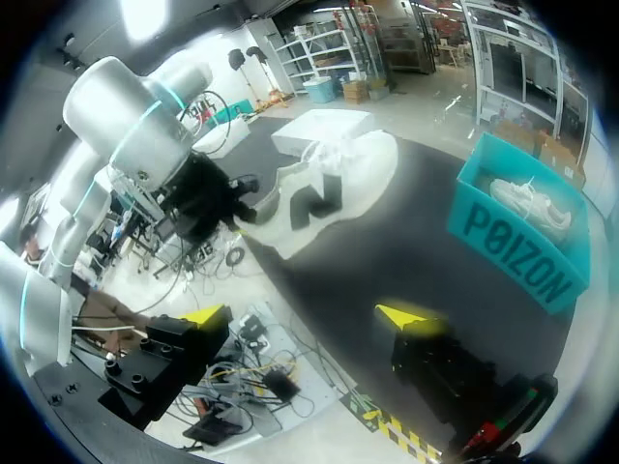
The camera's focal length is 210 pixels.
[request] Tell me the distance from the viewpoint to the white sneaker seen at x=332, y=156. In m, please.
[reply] 0.268 m
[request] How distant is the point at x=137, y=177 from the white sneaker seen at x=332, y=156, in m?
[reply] 0.259 m
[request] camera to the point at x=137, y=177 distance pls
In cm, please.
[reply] 18.1 cm
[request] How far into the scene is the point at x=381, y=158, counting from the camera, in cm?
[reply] 25.8 cm
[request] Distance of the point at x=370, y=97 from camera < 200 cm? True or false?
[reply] false
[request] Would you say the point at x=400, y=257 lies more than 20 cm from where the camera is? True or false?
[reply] true
